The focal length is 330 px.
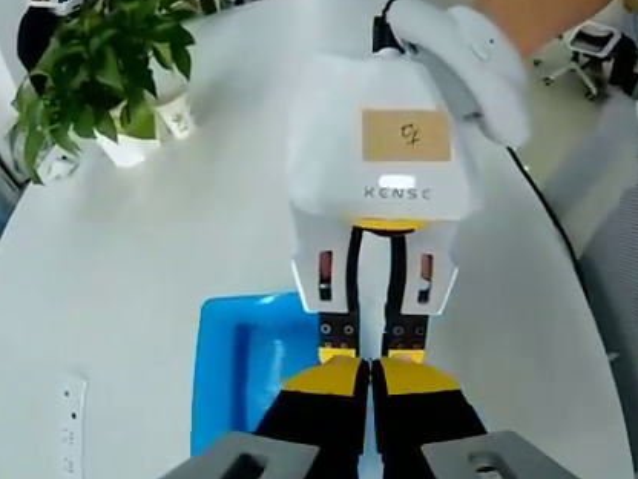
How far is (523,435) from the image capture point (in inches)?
7.49

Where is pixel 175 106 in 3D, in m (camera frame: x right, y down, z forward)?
(-0.256, -0.220, 0.489)

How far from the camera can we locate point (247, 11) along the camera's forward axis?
3.675 ft

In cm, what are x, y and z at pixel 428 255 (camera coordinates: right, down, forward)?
(5.5, 0.9, 15.7)

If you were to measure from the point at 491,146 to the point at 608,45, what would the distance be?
1.970 meters

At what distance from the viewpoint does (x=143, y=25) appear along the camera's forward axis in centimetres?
35.0

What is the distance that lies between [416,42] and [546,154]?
163.8 cm

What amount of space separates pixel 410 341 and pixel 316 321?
131 mm

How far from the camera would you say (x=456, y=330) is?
0.857 feet

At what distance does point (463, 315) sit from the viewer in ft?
0.875

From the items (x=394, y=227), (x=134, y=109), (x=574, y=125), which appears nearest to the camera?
(x=394, y=227)

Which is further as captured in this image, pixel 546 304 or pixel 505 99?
pixel 546 304

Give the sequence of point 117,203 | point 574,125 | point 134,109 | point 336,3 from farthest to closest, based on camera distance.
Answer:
1. point 574,125
2. point 336,3
3. point 117,203
4. point 134,109

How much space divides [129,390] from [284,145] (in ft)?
1.277

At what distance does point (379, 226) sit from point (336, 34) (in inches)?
31.99

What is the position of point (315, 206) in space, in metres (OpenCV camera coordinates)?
(-0.001, -0.010, 0.096)

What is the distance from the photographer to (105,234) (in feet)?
1.448

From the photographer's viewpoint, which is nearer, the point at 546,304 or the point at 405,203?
the point at 405,203

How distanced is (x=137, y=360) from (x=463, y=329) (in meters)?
0.343

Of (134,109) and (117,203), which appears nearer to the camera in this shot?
(134,109)

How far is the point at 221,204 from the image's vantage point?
416 mm

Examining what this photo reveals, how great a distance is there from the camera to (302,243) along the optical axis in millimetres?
165

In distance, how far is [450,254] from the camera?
15.5 centimetres
